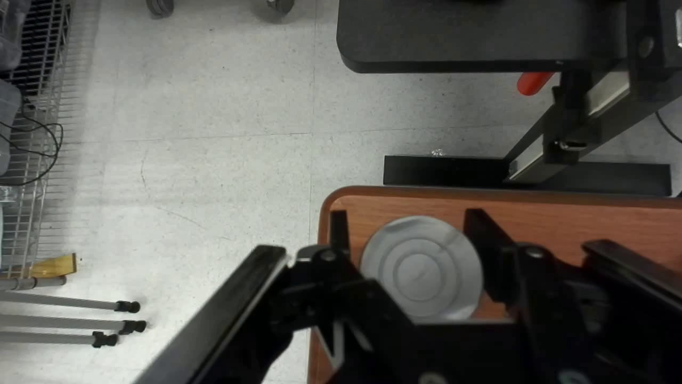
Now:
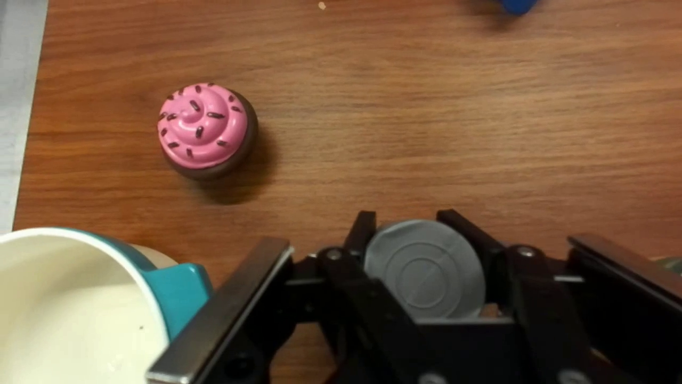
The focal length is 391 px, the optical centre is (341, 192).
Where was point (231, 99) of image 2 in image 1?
out of view
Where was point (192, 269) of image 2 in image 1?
out of view
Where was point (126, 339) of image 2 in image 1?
out of view
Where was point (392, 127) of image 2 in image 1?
out of view
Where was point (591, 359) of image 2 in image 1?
on the gripper
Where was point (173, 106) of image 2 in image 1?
out of view
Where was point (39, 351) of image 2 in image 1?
out of view
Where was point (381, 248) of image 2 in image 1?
moved
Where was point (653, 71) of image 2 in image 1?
out of view
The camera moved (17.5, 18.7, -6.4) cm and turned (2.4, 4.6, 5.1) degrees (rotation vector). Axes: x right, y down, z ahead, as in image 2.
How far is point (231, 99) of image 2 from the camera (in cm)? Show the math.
In image 1: out of view, so can't triangulate
Estimated depth ≈ 19.8 cm
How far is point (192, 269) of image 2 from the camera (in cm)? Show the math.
In image 1: out of view, so can't triangulate
Estimated depth ≈ 15.3 cm
